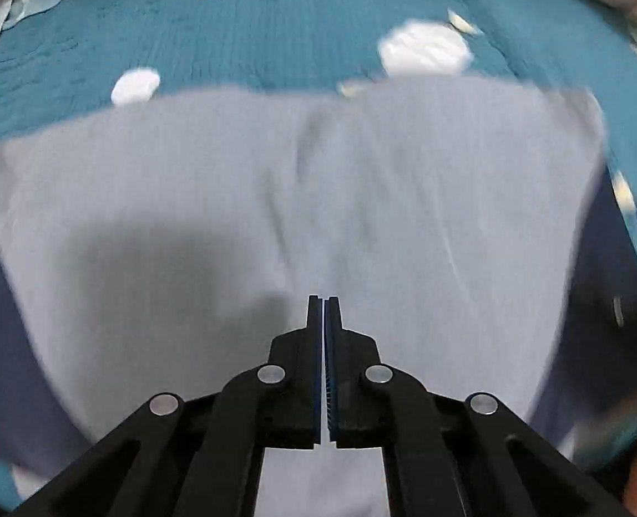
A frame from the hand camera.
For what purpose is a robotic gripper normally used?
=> A robotic gripper is normally used to grasp, hold and move objects.
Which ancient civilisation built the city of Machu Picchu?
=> Machu Picchu was built by the Inca civilisation in the fifteenth century.
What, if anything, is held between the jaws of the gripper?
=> The gripper's jaws are closed together with nothing visibly held between them.
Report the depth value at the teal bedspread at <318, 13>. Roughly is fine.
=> 24 cm
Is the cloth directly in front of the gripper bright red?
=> No, it is grey.
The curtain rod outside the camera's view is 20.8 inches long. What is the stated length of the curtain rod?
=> The curtain rod is stated to be 20.8 inches long.
